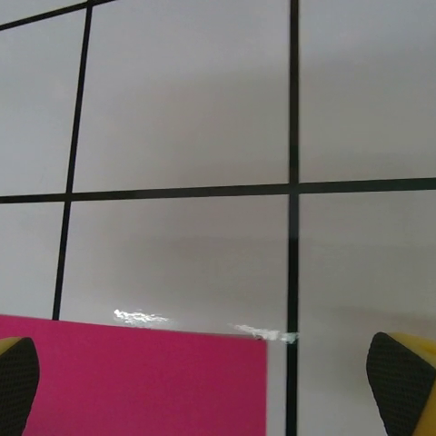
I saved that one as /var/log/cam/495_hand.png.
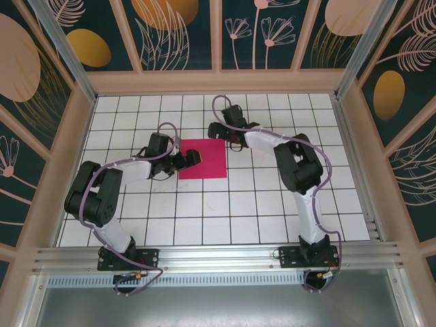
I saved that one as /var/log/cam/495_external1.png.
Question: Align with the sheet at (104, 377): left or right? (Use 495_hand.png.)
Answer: left

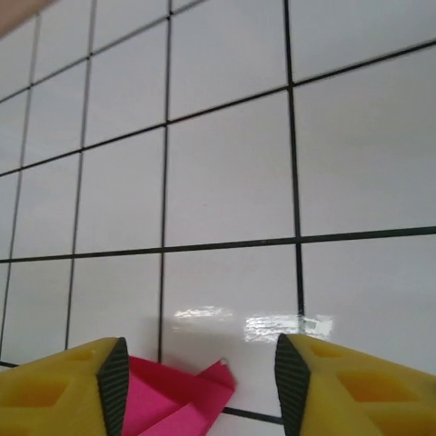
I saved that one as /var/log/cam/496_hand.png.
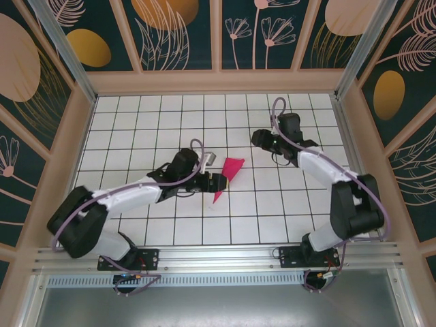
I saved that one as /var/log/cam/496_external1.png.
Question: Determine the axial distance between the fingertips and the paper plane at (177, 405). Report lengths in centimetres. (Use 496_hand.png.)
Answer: ~6 centimeters

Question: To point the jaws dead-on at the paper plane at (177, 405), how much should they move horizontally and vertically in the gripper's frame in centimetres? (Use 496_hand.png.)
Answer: 1 centimeter to the left / 10 centimeters down

